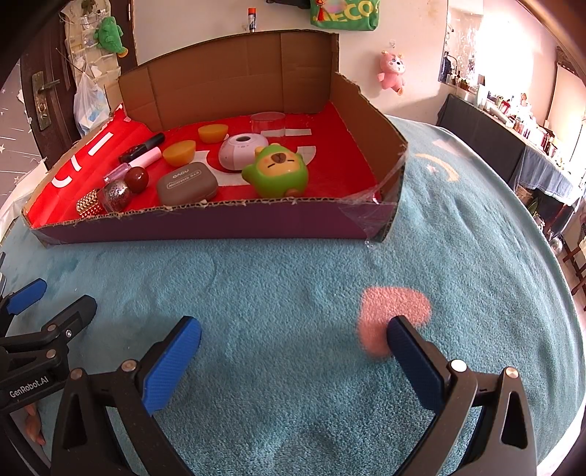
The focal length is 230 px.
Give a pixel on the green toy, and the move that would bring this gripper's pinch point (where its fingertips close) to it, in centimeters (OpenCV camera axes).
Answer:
(278,170), offset (-1.1, -9.0, 0.7)

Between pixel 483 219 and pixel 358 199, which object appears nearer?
pixel 358 199

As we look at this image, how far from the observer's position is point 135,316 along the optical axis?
0.108 meters

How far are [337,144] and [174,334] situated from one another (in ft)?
0.683

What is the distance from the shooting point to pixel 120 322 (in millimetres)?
104

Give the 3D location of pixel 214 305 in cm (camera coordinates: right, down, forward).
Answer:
(-4.3, 2.8, 11.5)

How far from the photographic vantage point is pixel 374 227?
0.408 ft

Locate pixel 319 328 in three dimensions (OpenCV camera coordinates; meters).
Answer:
(0.013, 0.037, 0.107)

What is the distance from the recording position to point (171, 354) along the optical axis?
0.075 m

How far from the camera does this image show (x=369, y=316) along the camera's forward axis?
0.361 feet

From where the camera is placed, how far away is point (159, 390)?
6.1cm

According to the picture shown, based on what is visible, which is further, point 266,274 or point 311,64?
point 311,64

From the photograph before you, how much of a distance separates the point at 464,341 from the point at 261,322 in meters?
0.118

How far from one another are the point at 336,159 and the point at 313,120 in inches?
4.96

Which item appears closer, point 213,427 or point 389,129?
point 213,427

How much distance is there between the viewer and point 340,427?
0.076 metres

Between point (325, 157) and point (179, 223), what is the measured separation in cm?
14.8

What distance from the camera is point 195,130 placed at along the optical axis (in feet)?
0.877
